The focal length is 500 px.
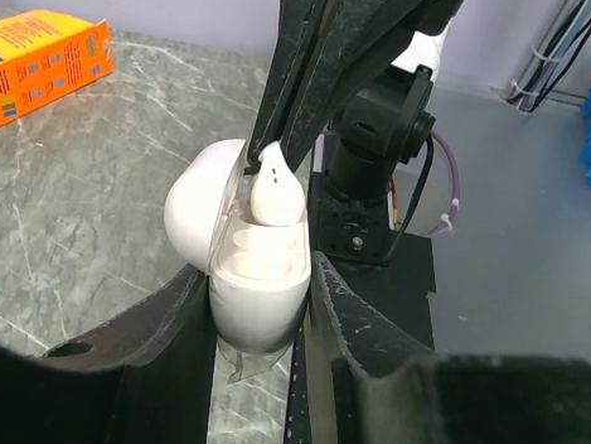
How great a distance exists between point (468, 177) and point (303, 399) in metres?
0.34

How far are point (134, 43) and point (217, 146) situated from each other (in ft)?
1.94

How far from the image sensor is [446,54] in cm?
71.1

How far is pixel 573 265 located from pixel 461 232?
0.387 ft

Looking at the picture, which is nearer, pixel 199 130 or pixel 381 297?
pixel 381 297

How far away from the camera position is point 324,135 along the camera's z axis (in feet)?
1.86

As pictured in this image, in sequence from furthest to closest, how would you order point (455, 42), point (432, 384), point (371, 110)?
point (455, 42), point (371, 110), point (432, 384)

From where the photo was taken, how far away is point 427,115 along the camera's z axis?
16.43 inches

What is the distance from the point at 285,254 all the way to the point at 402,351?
0.05m

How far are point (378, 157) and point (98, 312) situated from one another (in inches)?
10.74

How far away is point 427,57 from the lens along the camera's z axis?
40.0 centimetres

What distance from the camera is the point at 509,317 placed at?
449 mm

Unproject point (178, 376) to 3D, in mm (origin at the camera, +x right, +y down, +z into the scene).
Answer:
(-18, 24, 78)

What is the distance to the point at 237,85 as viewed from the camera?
62.7cm

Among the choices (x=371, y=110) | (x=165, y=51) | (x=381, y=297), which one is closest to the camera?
(x=371, y=110)

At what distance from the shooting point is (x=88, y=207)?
44.9 centimetres

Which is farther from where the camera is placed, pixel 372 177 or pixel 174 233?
pixel 372 177

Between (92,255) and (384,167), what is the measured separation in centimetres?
27.2

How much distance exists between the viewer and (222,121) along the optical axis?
57.0cm

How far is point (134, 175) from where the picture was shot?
1.596 feet

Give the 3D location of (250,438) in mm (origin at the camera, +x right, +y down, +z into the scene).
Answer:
(-31, 148, 342)

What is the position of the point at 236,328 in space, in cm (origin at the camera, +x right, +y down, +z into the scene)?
(-1.3, 2.4, 11.2)

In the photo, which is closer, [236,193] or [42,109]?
[236,193]
